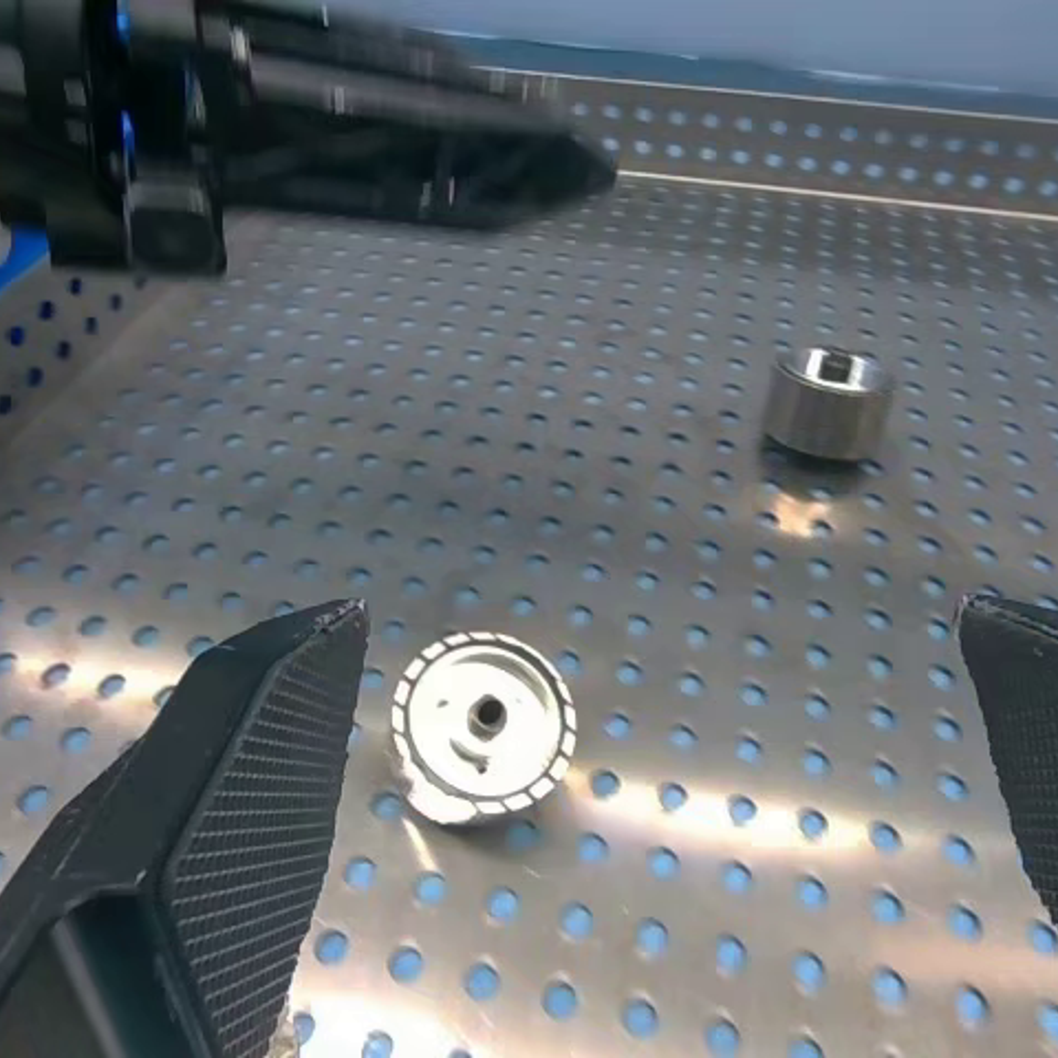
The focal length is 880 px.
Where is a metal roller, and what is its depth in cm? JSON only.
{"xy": [832, 395], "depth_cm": 28.6}
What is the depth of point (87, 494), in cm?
27.7
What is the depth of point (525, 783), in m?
0.189
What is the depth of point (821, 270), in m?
0.403
